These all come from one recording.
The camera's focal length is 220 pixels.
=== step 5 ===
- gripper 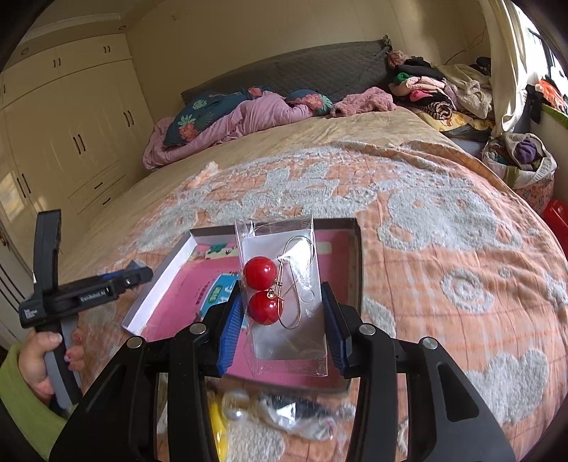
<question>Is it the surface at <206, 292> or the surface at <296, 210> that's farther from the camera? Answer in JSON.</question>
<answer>{"answer": "surface at <296, 210>"}</answer>
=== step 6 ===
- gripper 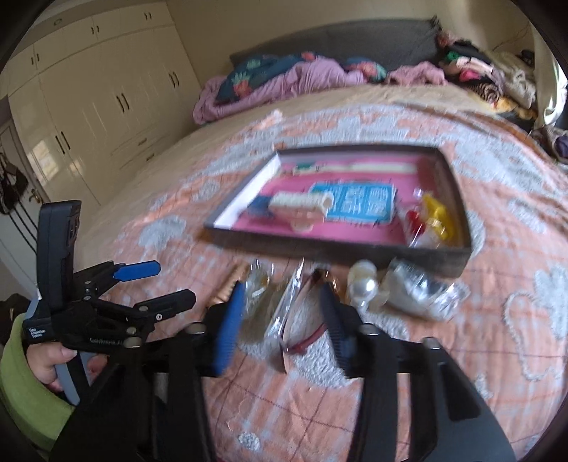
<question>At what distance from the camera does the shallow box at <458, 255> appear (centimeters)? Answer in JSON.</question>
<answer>{"answer_cm": 13.7}</answer>
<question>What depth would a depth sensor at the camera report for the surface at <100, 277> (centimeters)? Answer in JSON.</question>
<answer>{"answer_cm": 16.2}</answer>
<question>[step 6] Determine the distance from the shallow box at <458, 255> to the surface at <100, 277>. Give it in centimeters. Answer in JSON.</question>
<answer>{"answer_cm": 33.4}</answer>
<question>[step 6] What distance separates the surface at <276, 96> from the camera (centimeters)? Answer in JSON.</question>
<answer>{"answer_cm": 132.8}</answer>
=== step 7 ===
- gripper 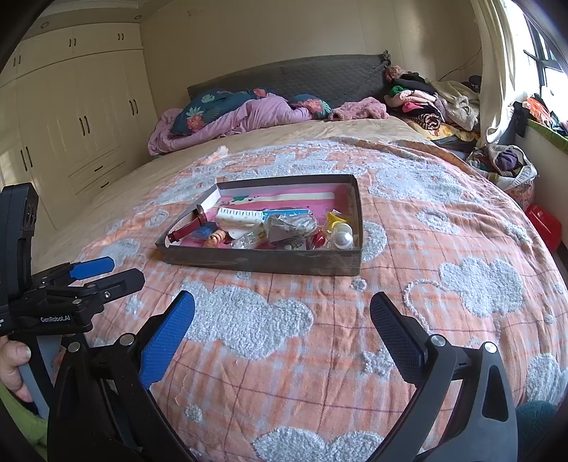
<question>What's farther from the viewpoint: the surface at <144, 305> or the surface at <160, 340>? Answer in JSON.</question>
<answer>{"answer": "surface at <144, 305>"}</answer>
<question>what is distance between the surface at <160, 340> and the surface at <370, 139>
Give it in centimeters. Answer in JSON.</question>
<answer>{"answer_cm": 92.4}</answer>
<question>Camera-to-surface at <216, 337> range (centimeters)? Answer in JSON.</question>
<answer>{"answer_cm": 21.0}</answer>
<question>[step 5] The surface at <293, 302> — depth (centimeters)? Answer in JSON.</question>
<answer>{"answer_cm": 10.3}</answer>
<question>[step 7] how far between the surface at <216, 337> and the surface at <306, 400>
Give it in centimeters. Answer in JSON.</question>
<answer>{"answer_cm": 11.7}</answer>
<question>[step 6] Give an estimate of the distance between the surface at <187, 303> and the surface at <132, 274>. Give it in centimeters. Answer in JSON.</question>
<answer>{"answer_cm": 10.2}</answer>
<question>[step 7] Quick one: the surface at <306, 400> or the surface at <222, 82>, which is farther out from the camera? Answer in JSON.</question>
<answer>{"answer": "surface at <222, 82>"}</answer>
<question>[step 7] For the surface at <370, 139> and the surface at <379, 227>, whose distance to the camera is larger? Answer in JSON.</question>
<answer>{"answer": "surface at <370, 139>"}</answer>
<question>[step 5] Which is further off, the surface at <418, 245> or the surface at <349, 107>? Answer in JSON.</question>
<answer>{"answer": "surface at <349, 107>"}</answer>
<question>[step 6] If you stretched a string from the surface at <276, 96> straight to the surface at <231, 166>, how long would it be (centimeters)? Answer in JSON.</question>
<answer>{"answer_cm": 115.7}</answer>
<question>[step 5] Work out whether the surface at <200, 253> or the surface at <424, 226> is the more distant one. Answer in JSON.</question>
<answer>{"answer": "surface at <200, 253>"}</answer>
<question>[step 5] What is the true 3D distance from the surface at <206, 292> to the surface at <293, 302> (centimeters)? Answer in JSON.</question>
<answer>{"answer_cm": 23.1}</answer>
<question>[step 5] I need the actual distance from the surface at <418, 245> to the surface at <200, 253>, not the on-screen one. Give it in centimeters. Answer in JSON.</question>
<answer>{"answer_cm": 36.1}</answer>
